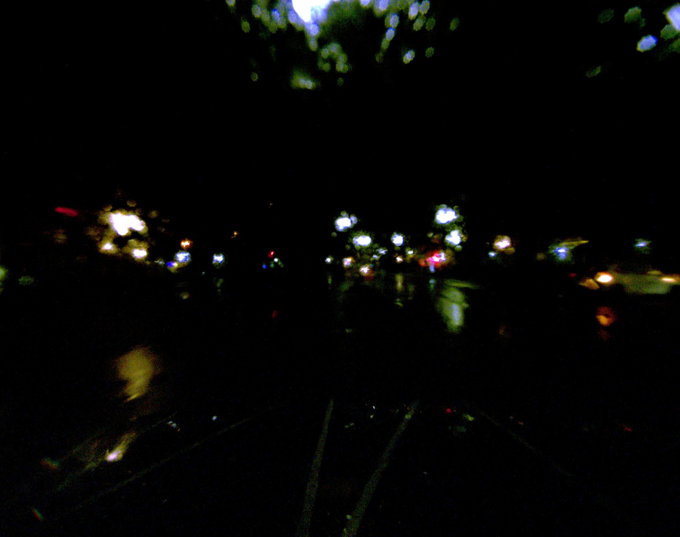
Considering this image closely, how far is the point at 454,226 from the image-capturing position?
59794 millimetres

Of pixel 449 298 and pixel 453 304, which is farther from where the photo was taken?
pixel 449 298

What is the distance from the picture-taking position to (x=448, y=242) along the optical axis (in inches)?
2618

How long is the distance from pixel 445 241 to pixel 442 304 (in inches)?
2438

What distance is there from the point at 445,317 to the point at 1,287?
13041 mm

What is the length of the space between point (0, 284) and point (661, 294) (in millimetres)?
23129

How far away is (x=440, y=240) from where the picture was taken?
62.8m

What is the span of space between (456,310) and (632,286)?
7.93m

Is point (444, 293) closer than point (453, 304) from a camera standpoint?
No

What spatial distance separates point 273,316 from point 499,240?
13945 mm

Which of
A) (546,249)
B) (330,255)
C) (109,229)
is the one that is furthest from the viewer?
(330,255)

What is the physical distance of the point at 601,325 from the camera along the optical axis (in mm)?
10580

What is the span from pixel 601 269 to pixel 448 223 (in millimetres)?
50887

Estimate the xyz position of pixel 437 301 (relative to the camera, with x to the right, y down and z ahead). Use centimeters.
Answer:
(413, 141, 1105)

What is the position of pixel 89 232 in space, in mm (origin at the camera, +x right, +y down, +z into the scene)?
(-23635, -3360, 23351)

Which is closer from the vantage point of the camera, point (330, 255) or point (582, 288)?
point (582, 288)

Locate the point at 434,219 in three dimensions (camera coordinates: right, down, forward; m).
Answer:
(25.65, -13.38, 71.15)

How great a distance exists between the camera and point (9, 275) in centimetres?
724

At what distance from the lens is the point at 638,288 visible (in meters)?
10.6

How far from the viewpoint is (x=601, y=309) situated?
8643mm

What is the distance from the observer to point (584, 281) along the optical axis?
11.1m

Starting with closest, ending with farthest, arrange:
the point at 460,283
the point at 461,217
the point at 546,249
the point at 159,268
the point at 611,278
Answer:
the point at 611,278
the point at 460,283
the point at 159,268
the point at 546,249
the point at 461,217

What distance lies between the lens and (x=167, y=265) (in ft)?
109
